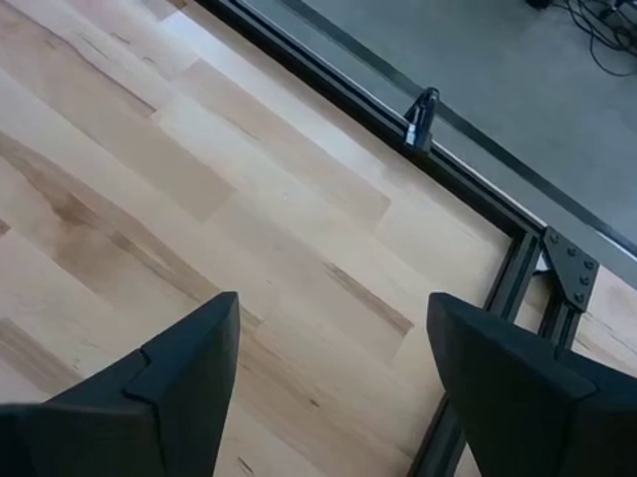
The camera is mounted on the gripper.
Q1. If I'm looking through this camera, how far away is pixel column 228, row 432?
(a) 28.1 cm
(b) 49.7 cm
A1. (a)

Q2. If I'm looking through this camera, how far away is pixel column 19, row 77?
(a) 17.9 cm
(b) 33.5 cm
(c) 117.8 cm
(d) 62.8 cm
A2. (b)

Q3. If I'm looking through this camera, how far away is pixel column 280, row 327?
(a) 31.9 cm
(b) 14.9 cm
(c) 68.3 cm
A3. (a)

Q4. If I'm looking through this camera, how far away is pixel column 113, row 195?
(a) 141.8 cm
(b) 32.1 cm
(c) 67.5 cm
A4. (b)

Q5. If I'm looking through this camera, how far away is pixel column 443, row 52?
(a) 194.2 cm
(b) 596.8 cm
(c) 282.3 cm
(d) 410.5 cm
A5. (a)

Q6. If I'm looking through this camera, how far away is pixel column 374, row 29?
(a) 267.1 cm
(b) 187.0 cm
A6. (b)

